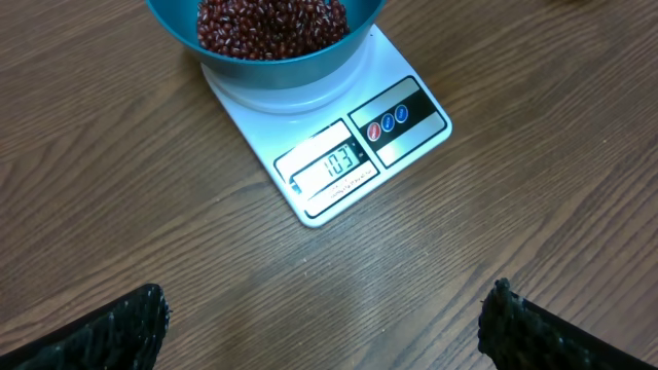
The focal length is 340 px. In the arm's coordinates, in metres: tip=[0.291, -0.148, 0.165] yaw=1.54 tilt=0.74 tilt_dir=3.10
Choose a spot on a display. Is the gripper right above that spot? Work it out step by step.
Display: pixel (334, 164)
Spot straight below the gripper: (324, 290)
Error right in the image ≈ 0.006 m
Error up in the image ≈ 0.096 m
Image right, in the arm's axes = (cos(yaw), sin(yaw)) = (cos(1.54), sin(1.54)) = (0.031, 1.000)
Image up, in the arm's axes = (-sin(yaw), cos(yaw)) = (-1.000, 0.031)
Move = error right · image right + error up · image up = 0.006 · (0.031, 1.000) + 0.096 · (-1.000, 0.031) = (-0.096, 0.009) m
Target = tip + move = (0.291, -0.148) + (-0.096, 0.009) = (0.195, -0.139) m
Length of the move = √((-0.096)² + 0.009²) = 0.096 m
Lined up (within 0.02 m)? 0.096 ≥ 0.02, so no
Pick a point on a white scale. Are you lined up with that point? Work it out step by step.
White scale: pixel (336, 132)
Spot straight below the gripper: (324, 290)
Error right in the image ≈ 0.007 m
Error up in the image ≈ 0.123 m
Image right, in the arm's axes = (cos(yaw), sin(yaw)) = (cos(1.54), sin(1.54)) = (0.031, 1.000)
Image up, in the arm's axes = (-sin(yaw), cos(yaw)) = (-1.000, 0.031)
Move = error right · image right + error up · image up = 0.007 · (0.031, 1.000) + 0.123 · (-1.000, 0.031) = (-0.123, 0.011) m
Target = tip + move = (0.291, -0.148) + (-0.123, 0.011) = (0.168, -0.137) m
Length of the move = √((-0.123)² + 0.011²) = 0.123 m
Lined up (within 0.02 m)? 0.123 ≥ 0.02, so no
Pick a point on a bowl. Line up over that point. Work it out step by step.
Bowl: pixel (286, 73)
Spot straight below the gripper: (324, 290)
Error right in the image ≈ -0.027 m
Error up in the image ≈ 0.133 m
Image right, in the arm's axes = (cos(yaw), sin(yaw)) = (cos(1.54), sin(1.54)) = (0.031, 1.000)
Image up, in the arm's axes = (-sin(yaw), cos(yaw)) = (-1.000, 0.031)
Move = error right · image right + error up · image up = -0.027 · (0.031, 1.000) + 0.133 · (-1.000, 0.031) = (-0.134, -0.023) m
Target = tip + move = (0.291, -0.148) + (-0.134, -0.023) = (0.157, -0.171) m
Length of the move = √((-0.134)² + (-0.023)²) = 0.136 m
Lined up before moving (within 0.02 m)? 0.136 ≥ 0.02, so no
